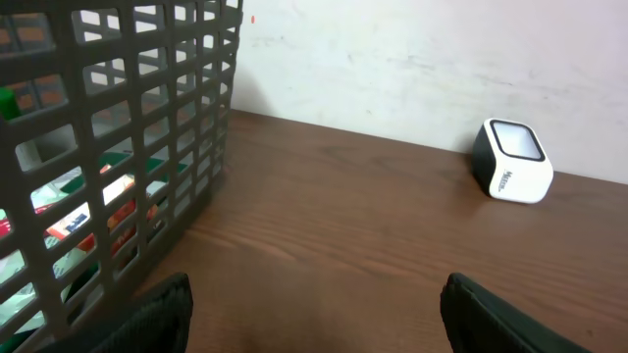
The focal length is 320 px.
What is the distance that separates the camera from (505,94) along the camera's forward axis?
54.6cm

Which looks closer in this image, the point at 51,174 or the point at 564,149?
the point at 51,174

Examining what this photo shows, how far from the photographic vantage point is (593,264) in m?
0.385

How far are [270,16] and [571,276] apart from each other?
0.564 meters

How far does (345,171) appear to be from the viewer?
48.8cm

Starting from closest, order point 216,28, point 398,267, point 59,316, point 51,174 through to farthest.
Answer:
1. point 51,174
2. point 59,316
3. point 216,28
4. point 398,267

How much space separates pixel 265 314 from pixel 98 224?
0.485 ft

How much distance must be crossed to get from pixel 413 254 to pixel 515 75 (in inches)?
15.12

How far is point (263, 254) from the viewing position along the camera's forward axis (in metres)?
0.325

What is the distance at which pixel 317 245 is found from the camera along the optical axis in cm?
34.5

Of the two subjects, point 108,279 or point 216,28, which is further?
point 216,28

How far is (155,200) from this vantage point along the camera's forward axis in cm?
25.0

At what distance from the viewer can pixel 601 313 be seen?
0.322 meters

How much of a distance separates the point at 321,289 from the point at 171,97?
207 millimetres

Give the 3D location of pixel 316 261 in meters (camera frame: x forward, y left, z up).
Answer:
(0.327, 0.000, -0.086)

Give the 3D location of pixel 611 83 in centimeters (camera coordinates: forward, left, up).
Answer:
(51.6, -48.4, 15.3)

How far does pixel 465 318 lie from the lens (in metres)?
0.081
